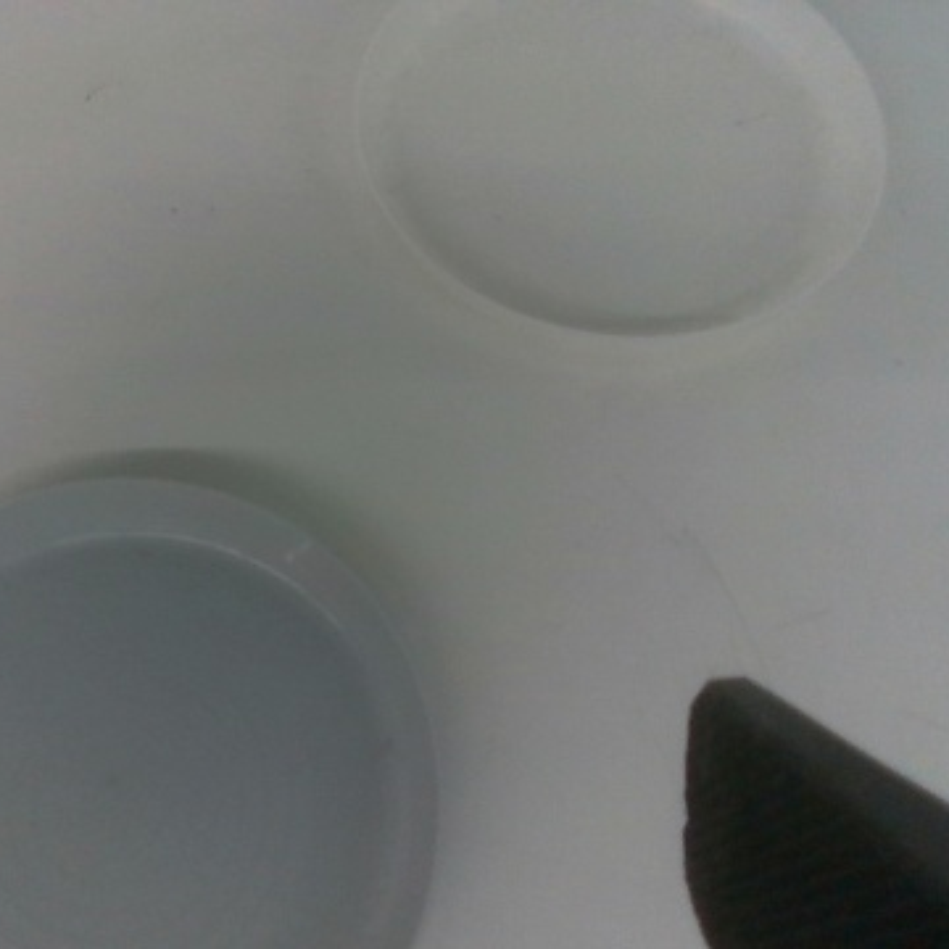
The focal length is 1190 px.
gripper axis vs the grey bowl at column 122, row 713: inside 2 in?
Answer:
no
What distance is the white bowl at column 628, row 159 from the camera at in inches? Answer in a sentence.
Answer:
Its depth is about 17.5 in.
Tell me how to nudge the arm so it's aiming right at the white bowl at column 628, row 159. Give it in inches. Reply in plain English.
Answer:
4.8 in to the right and 0.6 in up in the gripper frame.
In the approach direction, what's the distance between the fingertips and the grey bowl at column 122, row 713 in inches? Tell me briefly.
Answer:
About 8.0 in along the axis.
